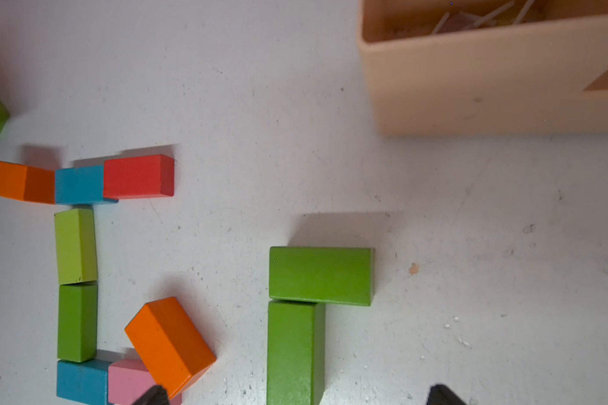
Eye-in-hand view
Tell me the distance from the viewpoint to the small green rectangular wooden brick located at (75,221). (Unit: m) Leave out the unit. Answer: 0.254
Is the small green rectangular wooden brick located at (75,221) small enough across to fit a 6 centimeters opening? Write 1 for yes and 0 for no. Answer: 1
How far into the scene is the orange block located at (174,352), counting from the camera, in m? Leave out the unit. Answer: 0.201
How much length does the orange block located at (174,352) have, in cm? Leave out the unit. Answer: 6.2
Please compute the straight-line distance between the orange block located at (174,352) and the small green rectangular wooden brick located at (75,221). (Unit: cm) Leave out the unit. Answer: 14.8
